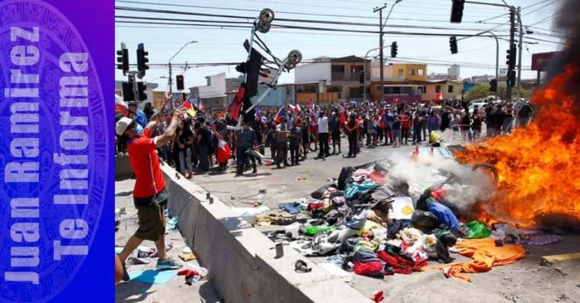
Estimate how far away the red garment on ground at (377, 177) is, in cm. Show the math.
Opposite edges: (371, 172), (386, 181)
Actual size: about 39.8 cm
Size in the image = sqrt((386 - 371)^2 + (181 - 172)^2) = 17 px
Focal length: about 420 px
Distance from the camera = focal length * actual size / size in the image = 420 * 39.8 / 17 = 983.3 cm
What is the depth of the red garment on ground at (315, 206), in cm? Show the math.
Opposite edges: (306, 207), (323, 205)
Actual size: about 33.3 cm
Size in the image = sqrt((323 - 306)^2 + (207 - 205)^2) = 17 px
Distance from the camera = focal length * actual size / size in the image = 420 * 33.3 / 17 = 822.7 cm
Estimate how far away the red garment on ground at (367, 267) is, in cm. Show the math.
Opposite edges: (353, 268), (384, 266)
Actual size: about 39.5 cm
Size in the image = sqrt((384 - 353)^2 + (268 - 266)^2) = 31 px
Distance from the camera = focal length * actual size / size in the image = 420 * 39.5 / 31 = 535.2 cm
